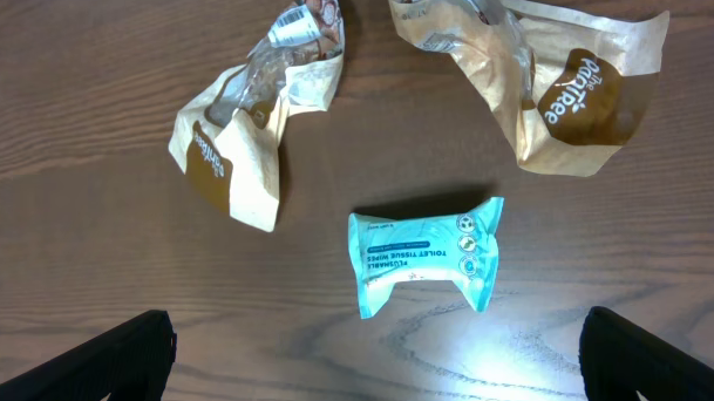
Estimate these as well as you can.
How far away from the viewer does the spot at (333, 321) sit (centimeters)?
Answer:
35.0 cm
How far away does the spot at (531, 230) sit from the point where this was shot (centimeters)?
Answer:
30.3 cm
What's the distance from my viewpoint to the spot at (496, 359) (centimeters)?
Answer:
31.3 cm
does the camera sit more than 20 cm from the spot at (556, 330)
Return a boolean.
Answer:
true
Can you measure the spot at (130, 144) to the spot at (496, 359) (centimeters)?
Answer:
41.7 cm
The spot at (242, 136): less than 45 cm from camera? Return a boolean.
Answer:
true
